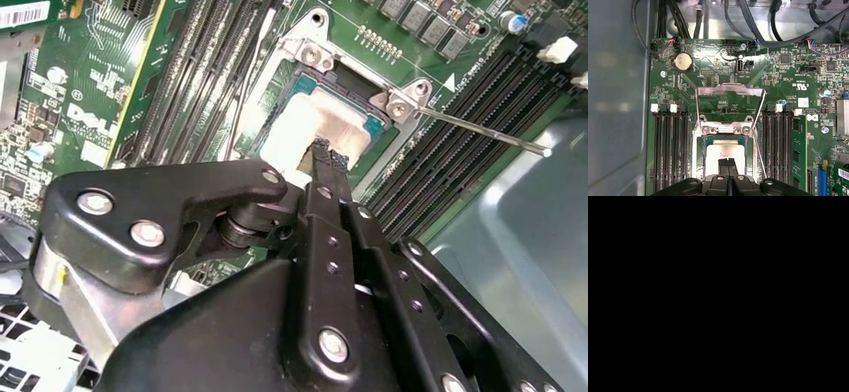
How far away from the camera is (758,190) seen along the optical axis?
0.09m

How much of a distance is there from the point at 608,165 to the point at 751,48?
17.7 cm

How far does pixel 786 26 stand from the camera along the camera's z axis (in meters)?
0.21

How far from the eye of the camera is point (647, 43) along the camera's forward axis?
18.4cm

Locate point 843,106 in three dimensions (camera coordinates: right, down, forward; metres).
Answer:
(0.145, 0.007, 0.184)

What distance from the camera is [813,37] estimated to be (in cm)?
21.2

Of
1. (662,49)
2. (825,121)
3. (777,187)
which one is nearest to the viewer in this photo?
(777,187)

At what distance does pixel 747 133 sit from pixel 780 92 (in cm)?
6.4

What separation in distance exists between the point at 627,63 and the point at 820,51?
21.8cm

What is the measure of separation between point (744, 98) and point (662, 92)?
0.10 metres

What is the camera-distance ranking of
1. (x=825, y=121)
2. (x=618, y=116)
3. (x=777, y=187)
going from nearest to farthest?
(x=777, y=187)
(x=618, y=116)
(x=825, y=121)

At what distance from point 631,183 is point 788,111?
17.9 centimetres

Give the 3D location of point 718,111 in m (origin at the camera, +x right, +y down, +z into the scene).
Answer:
(0.001, 0.014, 0.191)

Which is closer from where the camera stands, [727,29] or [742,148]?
[742,148]

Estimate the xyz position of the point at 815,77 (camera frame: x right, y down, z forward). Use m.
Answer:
(0.120, -0.027, 0.197)

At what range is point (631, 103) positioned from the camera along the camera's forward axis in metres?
0.16

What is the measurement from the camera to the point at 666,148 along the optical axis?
184mm

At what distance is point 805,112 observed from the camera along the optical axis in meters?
0.19

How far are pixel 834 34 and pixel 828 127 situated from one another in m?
0.12

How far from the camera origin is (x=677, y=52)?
0.633ft

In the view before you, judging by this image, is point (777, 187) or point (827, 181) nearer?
point (777, 187)

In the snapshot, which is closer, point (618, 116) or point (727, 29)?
point (618, 116)

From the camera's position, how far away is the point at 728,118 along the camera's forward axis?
191 mm
